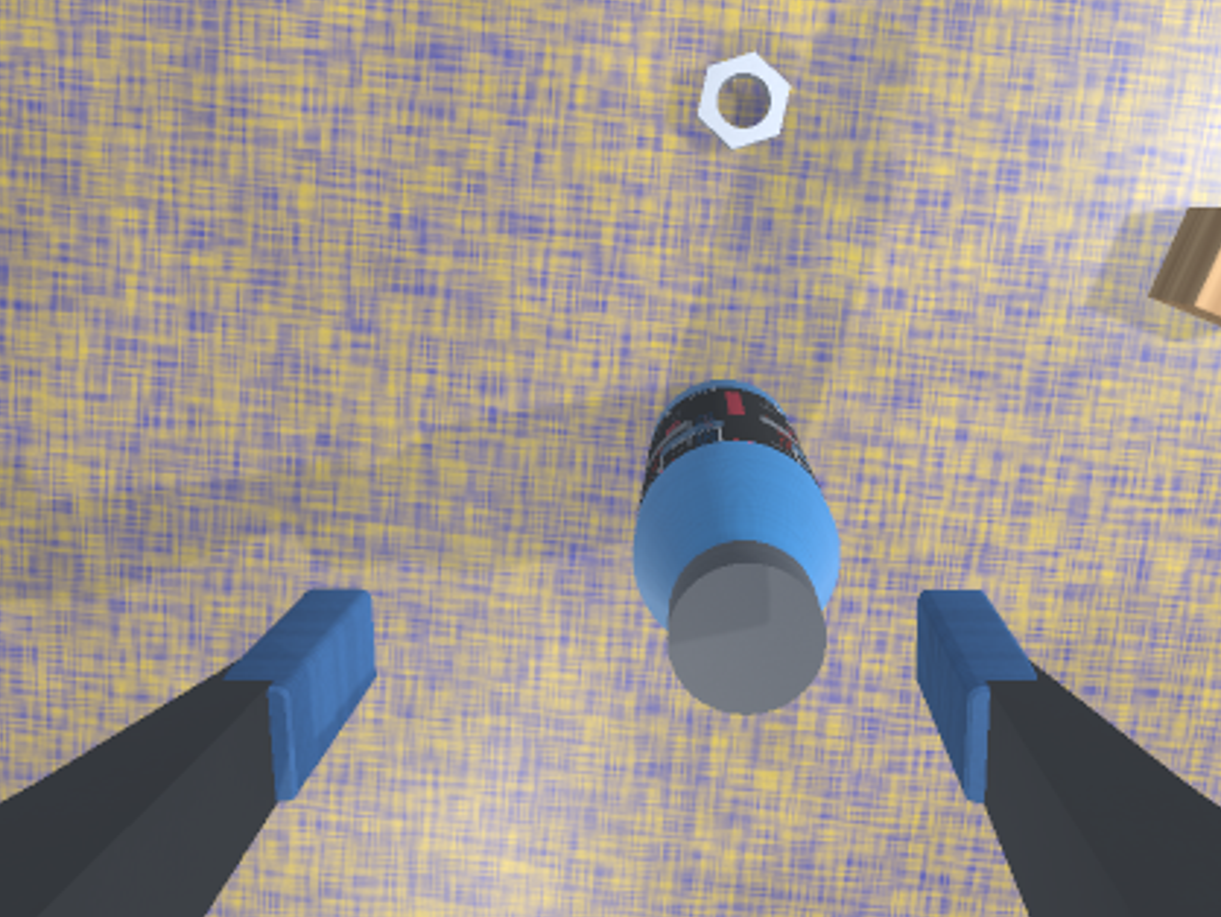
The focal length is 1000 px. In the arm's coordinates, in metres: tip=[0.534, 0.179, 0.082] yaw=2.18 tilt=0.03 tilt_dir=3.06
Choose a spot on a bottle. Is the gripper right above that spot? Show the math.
Bottle: pixel (731, 538)
Spot straight below the gripper: (661, 492)
Gap right in the picture ≈ 0.015 m
Gap up in the picture ≈ -0.003 m
Picture right, in the arm's axes = (cos(yaw), sin(yaw)) = (cos(2.18), sin(2.18)) = (-0.572, 0.820)
Picture up, in the arm's axes = (-sin(yaw), cos(yaw)) = (-0.820, -0.572)
Move = gap right × picture right + gap up × picture up = 0.015 × (-0.572, 0.820) + (-0.003) × (-0.820, -0.572) = (-0.006, 0.014) m
Goal = tip + move = (0.534, 0.179) + (-0.006, 0.014) = (0.528, 0.193) m
Distance to move = √((-0.006)² + 0.014²) = 0.015 m
Lined up (within 0.02 m)? 0.015 < 0.02, so yes
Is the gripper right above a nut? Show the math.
Nut: pixel (755, 74)
Spot straight below the gripper: (661, 492)
Gap right in the picture ≈ 0.026 m
Gap up in the picture ≈ 0.104 m
Picture right, in the arm's axes = (cos(yaw), sin(yaw)) = (cos(2.18), sin(2.18)) = (-0.572, 0.820)
Picture up, in the arm's axes = (-sin(yaw), cos(yaw)) = (-0.820, -0.572)
Move = gap right × picture right + gap up × picture up = 0.026 × (-0.572, 0.820) + 0.104 × (-0.820, -0.572) = (-0.100, -0.038) m
Goal = tip + move = (0.534, 0.179) + (-0.100, -0.038) = (0.434, 0.141) m
Distance to move = √((-0.100)² + (-0.038)²) = 0.107 m
Lined up (within 0.02 m)? 0.107 ≥ 0.02, so no
